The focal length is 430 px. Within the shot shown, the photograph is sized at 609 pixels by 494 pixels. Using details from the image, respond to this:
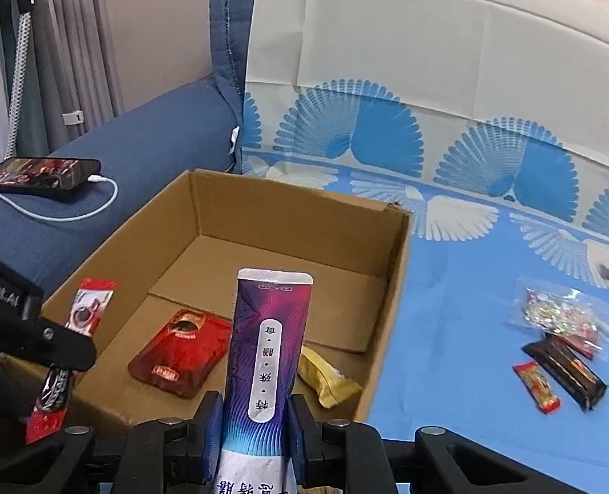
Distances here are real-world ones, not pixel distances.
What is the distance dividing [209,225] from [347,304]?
21.5 centimetres

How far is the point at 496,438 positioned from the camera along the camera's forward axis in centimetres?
37.1

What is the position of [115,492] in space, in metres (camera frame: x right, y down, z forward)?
(-0.031, 0.041, 0.058)

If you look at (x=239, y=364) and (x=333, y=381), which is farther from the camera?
(x=333, y=381)

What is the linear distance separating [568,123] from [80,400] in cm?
76.8

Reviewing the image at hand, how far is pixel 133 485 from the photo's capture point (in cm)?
6.1

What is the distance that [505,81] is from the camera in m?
0.615

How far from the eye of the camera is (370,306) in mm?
482

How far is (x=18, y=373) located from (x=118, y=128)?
16.63 inches

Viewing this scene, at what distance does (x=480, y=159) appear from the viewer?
684 mm

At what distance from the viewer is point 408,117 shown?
0.695 m

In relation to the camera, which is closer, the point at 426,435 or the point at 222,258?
the point at 426,435

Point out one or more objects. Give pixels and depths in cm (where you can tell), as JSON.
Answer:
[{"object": "tall purple pouch", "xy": [268, 342], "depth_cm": 11.9}, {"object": "sachet", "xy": [88, 308]}, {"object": "blue patterned sofa cover", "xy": [517, 434], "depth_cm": 37.3}]

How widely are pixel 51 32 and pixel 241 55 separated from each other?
0.420 metres

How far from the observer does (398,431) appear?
1.252 feet

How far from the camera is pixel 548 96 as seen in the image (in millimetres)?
600

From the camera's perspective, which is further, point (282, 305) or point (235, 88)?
point (235, 88)

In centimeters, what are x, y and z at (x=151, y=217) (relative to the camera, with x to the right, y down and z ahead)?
(-17.1, -3.6, 46.2)
